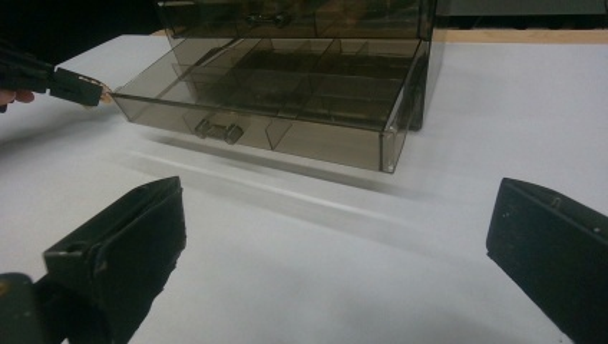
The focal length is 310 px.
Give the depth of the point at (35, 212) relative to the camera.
Around 0.239 m.

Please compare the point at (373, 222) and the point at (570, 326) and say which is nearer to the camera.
The nearer one is the point at (570, 326).

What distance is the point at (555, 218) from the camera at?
0.069 m.

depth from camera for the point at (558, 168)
Roughly 0.195 m.

